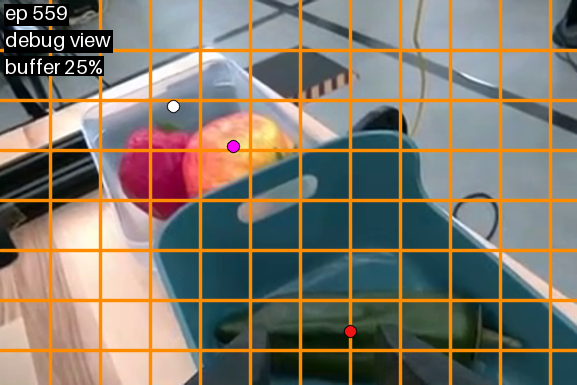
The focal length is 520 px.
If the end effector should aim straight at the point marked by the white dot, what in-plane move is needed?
left by 9cm; up by 2cm
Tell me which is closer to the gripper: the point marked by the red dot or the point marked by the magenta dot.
the point marked by the red dot
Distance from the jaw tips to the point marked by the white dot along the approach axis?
around 34cm
